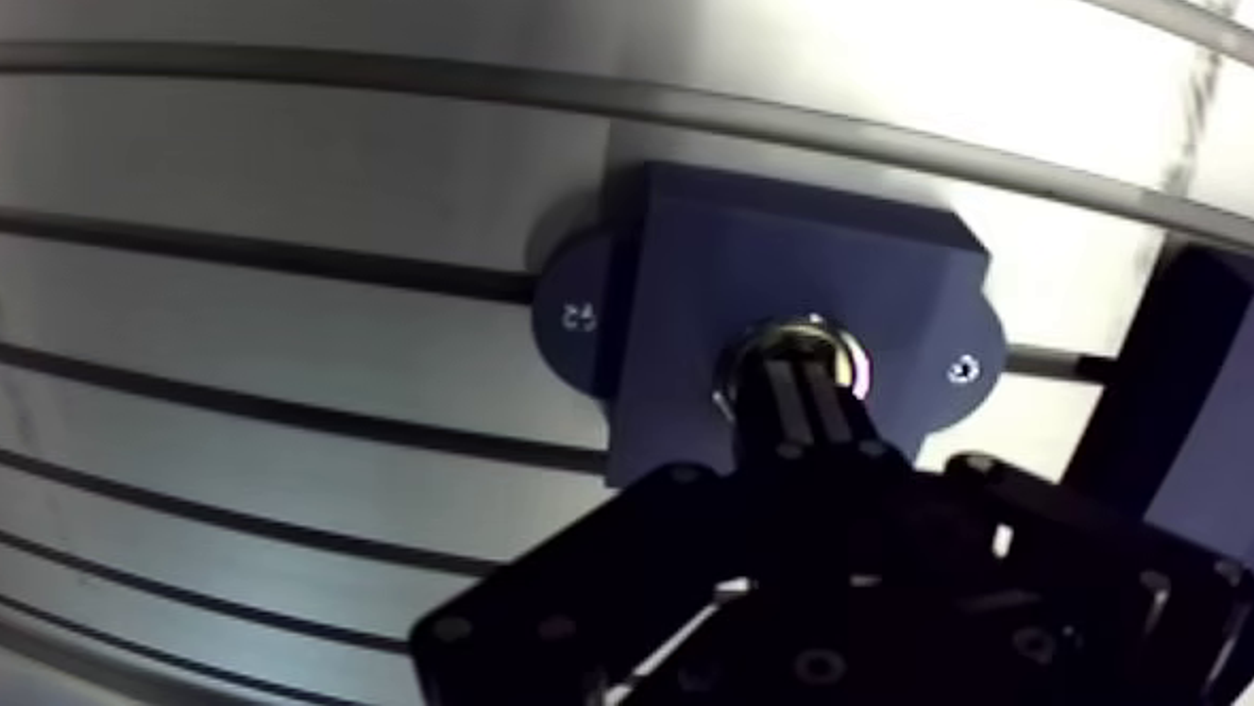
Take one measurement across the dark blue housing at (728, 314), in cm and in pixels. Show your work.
Physical size ≈ 10.3 cm
Opposite edges: (535, 335), (983, 287)
Size in pixels = √((983 − 535)² + (335 − 287)²) = 451 px
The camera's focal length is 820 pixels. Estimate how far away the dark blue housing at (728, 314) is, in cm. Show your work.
Depth = focal length × physical size / size in pixels = 820 × 10.3 / 451 = 18.7 cm
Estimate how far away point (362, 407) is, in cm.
21.4
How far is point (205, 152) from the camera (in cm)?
17.9
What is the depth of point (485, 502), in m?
0.23
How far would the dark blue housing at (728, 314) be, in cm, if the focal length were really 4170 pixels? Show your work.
Depth = focal length × physical size / size in pixels = 4170 × 10.3 / 451 = 95.2 cm
